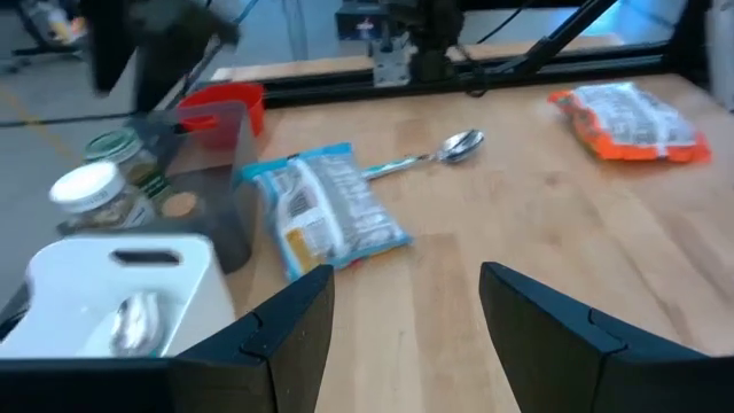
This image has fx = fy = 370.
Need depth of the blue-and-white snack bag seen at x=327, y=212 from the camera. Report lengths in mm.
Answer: 331 mm
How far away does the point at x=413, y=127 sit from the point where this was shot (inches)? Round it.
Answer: 20 in
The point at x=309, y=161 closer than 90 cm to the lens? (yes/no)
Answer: yes
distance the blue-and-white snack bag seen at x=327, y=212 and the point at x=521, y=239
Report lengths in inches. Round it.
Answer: 7 in
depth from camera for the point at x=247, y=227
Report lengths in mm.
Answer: 346 mm
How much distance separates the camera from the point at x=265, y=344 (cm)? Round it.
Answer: 6 cm
